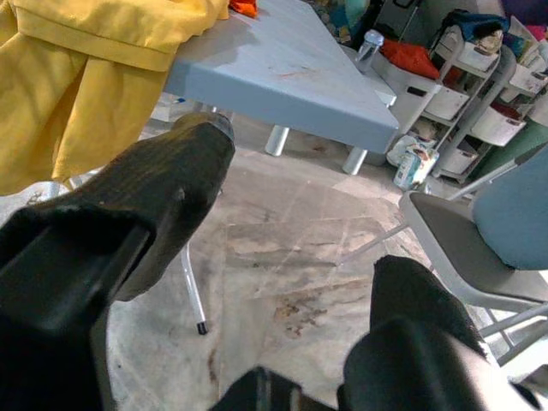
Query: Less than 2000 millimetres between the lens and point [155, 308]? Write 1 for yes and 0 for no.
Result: 1
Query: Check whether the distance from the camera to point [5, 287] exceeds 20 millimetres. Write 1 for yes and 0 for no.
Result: 1
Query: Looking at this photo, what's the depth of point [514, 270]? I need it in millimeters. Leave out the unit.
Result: 853
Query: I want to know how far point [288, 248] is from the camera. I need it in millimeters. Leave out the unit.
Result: 1171
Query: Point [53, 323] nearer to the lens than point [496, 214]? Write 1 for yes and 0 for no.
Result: 1
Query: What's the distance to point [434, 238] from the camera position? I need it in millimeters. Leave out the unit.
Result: 838
